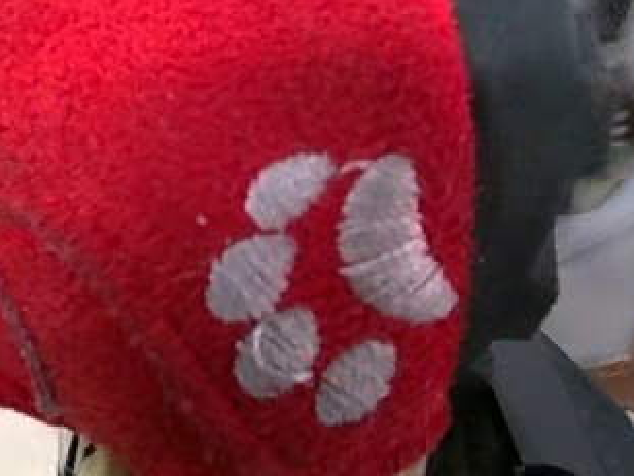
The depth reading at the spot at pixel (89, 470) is 6.3 cm.
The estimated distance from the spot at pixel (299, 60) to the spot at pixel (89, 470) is 3.7 cm.
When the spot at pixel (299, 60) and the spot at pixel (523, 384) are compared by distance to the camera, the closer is the spot at pixel (299, 60).
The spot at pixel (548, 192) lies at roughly 5.7 cm from the camera.
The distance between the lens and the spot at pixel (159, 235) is 4.9 cm.
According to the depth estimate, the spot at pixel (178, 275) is 5.0 cm from the camera.
